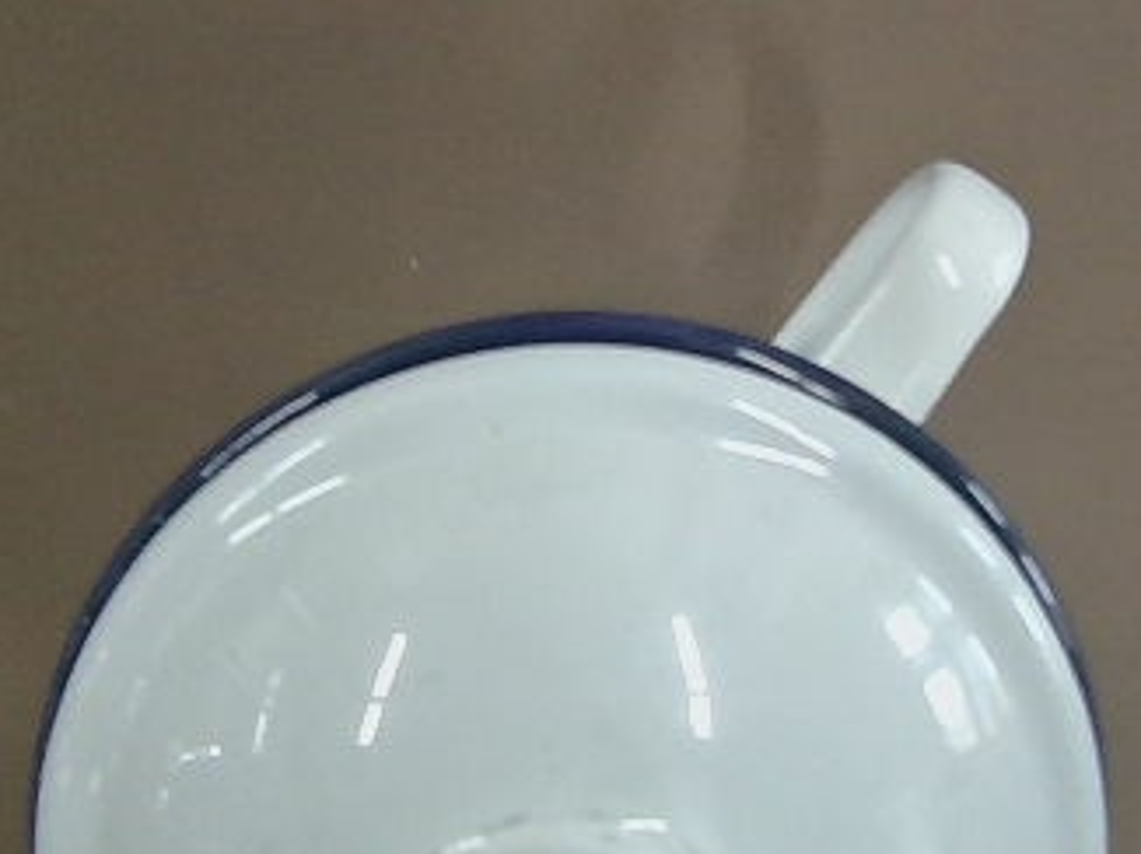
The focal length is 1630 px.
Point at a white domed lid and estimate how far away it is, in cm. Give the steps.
Position in the image: (589, 796)
Edge pixels: (32, 842), (1087, 698)
Size in the image = √((1087 − 32)² + (842 − 698)²) = 1065 px
True size ≈ 10.2 cm
Distance = focal length × true size / size in the image = 1630 × 10.2 / 1065 = 15.6 cm
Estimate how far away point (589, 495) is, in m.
0.152
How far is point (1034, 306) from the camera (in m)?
0.258
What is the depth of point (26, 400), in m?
0.252
